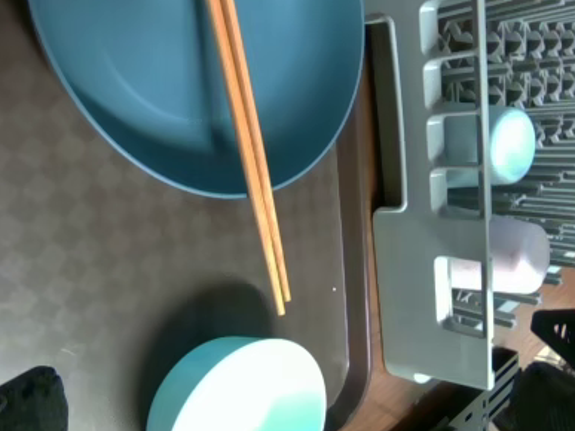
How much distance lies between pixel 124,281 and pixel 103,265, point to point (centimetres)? 1.6 cm
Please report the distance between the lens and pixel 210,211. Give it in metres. 0.304 m
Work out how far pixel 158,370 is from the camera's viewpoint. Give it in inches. 11.4 in
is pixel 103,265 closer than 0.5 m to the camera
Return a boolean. true
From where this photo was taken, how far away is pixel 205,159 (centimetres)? 28.5 cm
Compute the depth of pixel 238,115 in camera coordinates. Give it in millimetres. 255 mm
